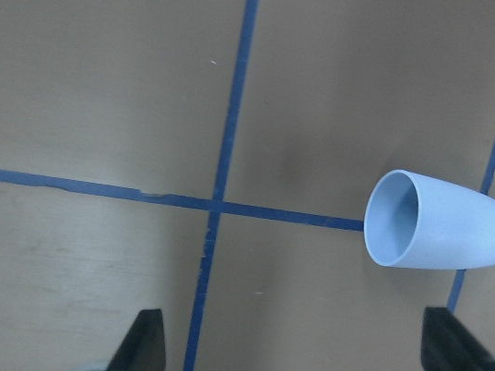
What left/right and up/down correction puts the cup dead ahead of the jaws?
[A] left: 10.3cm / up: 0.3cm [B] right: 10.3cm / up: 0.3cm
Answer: [B] right: 10.3cm / up: 0.3cm
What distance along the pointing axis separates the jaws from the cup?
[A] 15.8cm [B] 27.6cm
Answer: [A] 15.8cm
